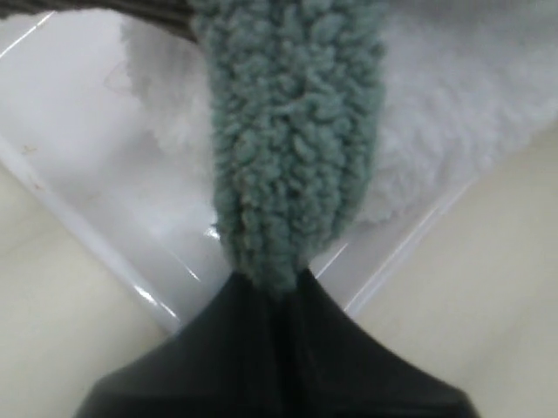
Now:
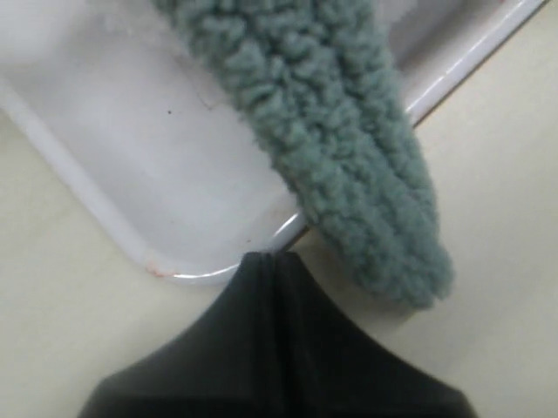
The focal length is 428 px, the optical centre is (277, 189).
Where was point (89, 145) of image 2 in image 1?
[127, 235]
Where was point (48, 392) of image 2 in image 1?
out of view
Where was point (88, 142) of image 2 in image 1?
[126, 232]
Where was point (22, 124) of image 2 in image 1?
[58, 211]
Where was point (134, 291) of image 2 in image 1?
hidden
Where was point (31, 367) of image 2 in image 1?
out of view
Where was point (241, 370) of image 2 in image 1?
on the gripper
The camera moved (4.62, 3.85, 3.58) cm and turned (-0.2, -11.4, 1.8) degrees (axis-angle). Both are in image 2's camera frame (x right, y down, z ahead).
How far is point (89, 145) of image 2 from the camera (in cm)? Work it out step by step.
Same point in image 1: (127, 235)
Lens distortion: small
Without the rotation = (127, 235) rotated by (0.2, 11.4, -1.8) degrees = (219, 235)
Shift in x = 219 − 89 = 130 px
Pixels from centre = 219 − 277 = -58 px
Depth = (focal length × move right − pixels from centre × move ahead) ÷ shift = (428 × 4.62 − (-58) × 3.58) ÷ 130 = (1977.36 − (-207.64)) ÷ 130 = 2185 ÷ 130 = 16.8 cm
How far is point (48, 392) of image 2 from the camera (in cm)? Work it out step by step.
Same point in image 1: out of view, so can't triangulate
Depth ≈ 16.1 cm
